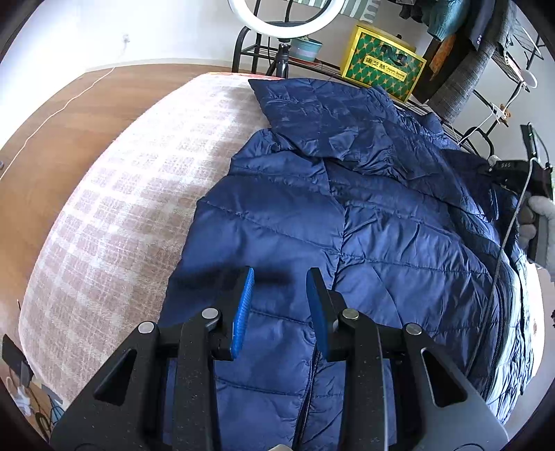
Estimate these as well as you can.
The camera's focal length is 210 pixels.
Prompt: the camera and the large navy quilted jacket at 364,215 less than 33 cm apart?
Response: Yes.

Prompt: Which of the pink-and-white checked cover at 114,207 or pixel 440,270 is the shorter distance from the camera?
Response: Pixel 440,270.

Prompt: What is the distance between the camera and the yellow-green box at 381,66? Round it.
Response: 64 cm.

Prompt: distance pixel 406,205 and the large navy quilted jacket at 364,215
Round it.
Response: 8 cm.

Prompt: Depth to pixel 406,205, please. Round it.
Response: 20 cm.

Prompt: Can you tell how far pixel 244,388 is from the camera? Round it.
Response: 10 cm.

